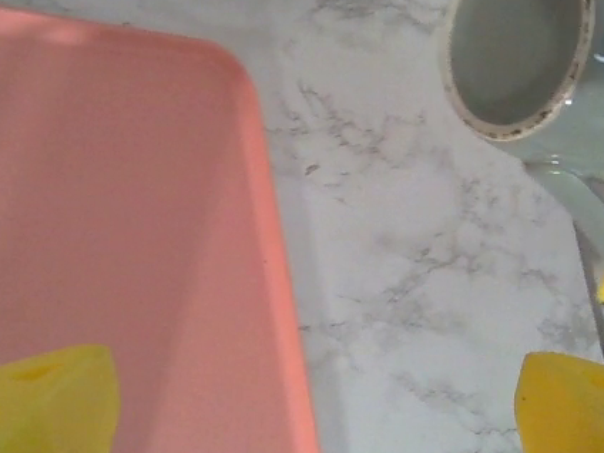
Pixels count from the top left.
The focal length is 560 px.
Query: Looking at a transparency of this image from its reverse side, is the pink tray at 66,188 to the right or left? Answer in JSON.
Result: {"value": "right"}
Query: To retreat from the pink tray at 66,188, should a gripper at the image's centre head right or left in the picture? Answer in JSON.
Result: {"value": "right"}
